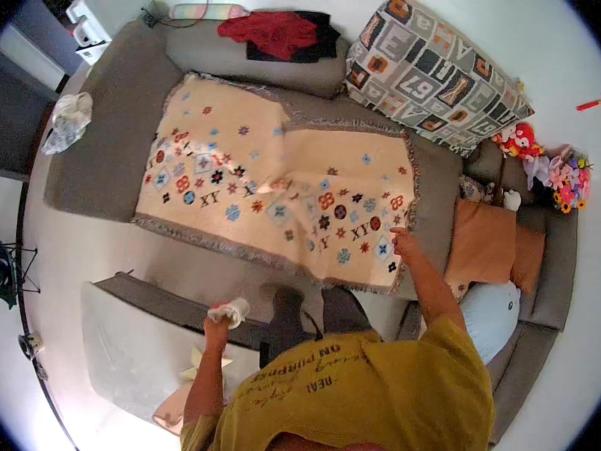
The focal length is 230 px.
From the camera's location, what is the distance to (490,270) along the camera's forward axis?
2.961 feet

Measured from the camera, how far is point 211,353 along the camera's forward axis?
45.0cm

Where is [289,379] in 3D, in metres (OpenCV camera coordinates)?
(-0.015, 0.215, 0.271)

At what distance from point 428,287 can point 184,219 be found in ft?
2.762

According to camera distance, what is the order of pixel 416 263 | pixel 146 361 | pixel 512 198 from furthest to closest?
pixel 512 198
pixel 146 361
pixel 416 263

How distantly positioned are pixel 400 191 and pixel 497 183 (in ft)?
2.427

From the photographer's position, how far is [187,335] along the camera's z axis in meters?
0.722

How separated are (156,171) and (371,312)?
140.0 centimetres

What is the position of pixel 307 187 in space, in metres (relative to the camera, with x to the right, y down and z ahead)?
(0.025, -0.130, 0.780)

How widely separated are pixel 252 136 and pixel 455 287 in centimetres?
119.7

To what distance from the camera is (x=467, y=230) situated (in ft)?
3.113

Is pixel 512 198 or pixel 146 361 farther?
pixel 512 198

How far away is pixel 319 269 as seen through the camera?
2.832ft

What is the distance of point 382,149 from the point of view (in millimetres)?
888

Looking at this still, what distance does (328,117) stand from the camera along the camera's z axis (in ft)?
2.865

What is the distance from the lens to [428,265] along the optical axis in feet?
1.538

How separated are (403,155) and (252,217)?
68.1cm

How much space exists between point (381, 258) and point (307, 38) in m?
0.951

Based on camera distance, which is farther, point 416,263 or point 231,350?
point 231,350

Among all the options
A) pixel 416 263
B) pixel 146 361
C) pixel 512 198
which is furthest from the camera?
pixel 512 198

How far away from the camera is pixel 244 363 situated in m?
0.736

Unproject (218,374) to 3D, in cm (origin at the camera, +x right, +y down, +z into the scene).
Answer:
(-19.3, 35.4, 44.2)

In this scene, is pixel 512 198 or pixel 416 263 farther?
pixel 512 198
